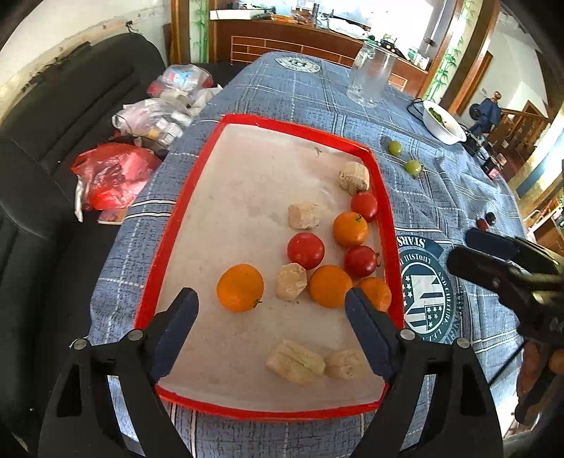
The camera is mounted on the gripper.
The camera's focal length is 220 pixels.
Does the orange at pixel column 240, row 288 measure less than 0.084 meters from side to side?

yes

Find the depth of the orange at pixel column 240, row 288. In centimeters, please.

approx. 14.4 centimeters

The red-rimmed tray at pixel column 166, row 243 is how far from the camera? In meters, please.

approx. 0.158 meters

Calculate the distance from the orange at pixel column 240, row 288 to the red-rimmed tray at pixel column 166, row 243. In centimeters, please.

approx. 7.0 centimeters

